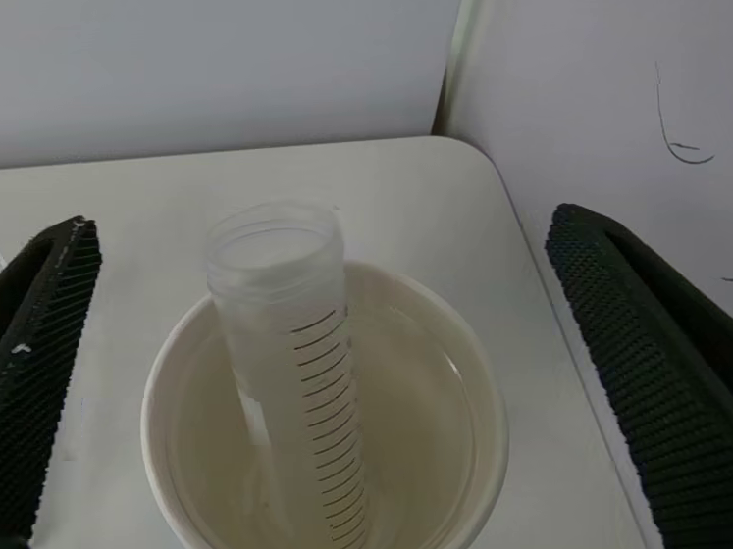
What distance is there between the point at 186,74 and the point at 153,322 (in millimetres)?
117

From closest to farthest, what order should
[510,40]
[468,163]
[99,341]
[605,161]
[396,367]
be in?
[396,367] → [605,161] → [99,341] → [510,40] → [468,163]

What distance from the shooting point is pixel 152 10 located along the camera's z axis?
9.98 inches

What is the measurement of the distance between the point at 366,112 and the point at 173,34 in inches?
4.11

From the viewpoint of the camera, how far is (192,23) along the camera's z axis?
10.35 inches

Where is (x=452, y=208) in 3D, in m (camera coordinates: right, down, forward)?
(0.038, -0.030, 0.297)

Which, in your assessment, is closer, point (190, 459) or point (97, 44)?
point (190, 459)

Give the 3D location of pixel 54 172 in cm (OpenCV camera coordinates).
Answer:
(-15.0, -4.9, 28.9)

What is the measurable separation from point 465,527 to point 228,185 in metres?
0.207

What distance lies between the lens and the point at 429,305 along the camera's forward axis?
15.8 centimetres

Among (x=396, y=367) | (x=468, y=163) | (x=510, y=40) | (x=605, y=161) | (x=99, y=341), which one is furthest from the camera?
(x=468, y=163)

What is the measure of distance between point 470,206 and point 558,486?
0.125m

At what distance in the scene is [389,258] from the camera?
27.8 cm

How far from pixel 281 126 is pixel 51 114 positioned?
0.111 m

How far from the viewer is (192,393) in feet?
0.473

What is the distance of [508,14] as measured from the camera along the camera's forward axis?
0.271 metres

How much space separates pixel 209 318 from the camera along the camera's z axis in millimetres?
152

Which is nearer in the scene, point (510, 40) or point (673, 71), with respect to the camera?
point (673, 71)

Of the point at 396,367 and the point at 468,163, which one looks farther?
the point at 468,163

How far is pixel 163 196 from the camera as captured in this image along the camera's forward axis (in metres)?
0.286

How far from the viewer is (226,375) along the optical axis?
15.2cm

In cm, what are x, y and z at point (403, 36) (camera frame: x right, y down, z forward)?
(1.6, -10.9, 29.4)

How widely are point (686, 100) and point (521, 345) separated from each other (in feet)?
0.370
